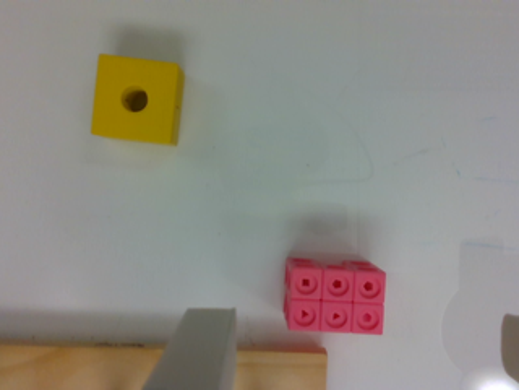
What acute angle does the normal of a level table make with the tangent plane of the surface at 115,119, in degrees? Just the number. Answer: 88
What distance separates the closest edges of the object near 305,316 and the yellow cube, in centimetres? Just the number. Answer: 12.3
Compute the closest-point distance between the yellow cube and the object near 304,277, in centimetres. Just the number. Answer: 10.5
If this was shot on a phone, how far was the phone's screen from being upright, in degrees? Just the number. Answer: 88
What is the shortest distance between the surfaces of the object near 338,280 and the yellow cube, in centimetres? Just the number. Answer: 12.3
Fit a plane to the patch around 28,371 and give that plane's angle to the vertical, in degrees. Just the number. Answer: 88
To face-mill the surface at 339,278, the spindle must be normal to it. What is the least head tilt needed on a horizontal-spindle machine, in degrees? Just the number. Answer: 79
